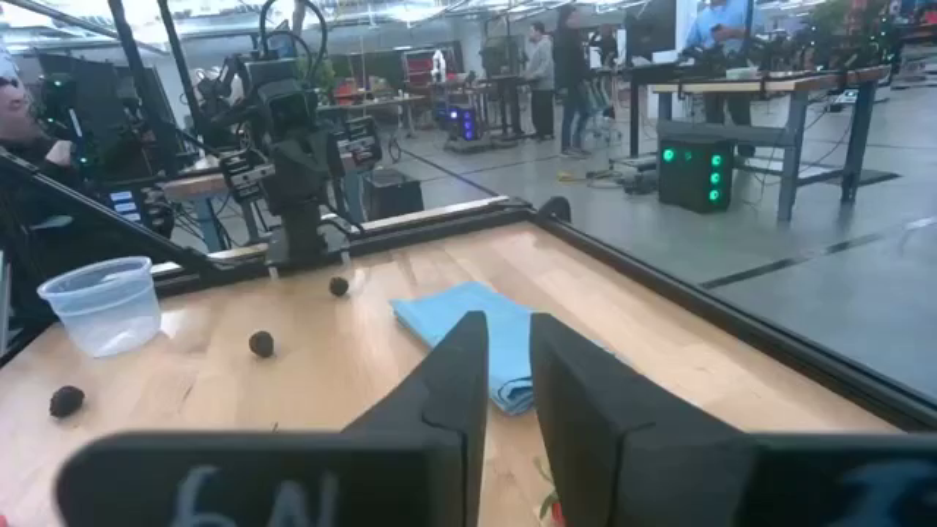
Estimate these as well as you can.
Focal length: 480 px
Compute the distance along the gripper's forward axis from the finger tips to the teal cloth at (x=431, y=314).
Looks like 36 cm.
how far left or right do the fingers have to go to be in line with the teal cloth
Roughly 5 cm left for the teal cloth.
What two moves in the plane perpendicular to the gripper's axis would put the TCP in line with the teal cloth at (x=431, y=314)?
Go 5 cm left and 17 cm down.
